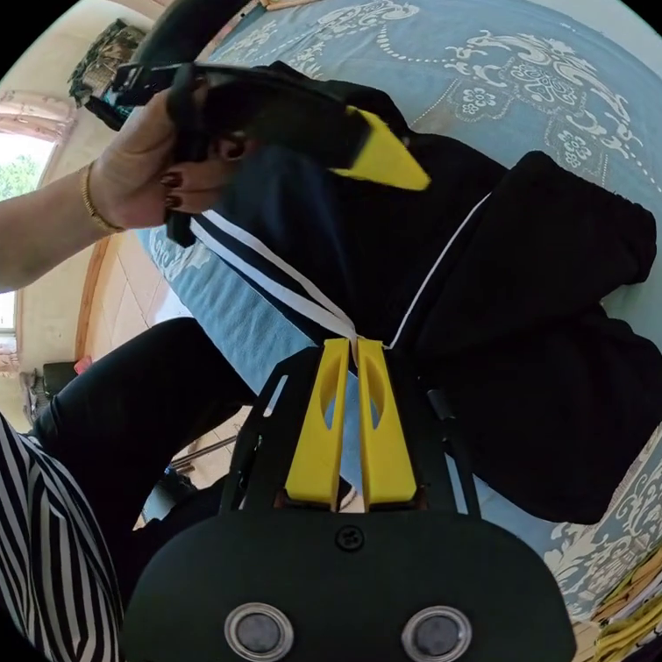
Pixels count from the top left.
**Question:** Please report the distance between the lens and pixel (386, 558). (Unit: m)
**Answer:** 0.036

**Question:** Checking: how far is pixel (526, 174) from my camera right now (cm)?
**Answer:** 10.6

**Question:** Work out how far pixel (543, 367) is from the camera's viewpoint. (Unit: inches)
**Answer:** 4.4

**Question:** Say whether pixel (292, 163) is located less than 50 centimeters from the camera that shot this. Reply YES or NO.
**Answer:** YES

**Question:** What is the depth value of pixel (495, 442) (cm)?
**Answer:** 12.0

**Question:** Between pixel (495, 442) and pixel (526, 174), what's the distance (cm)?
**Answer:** 17.2

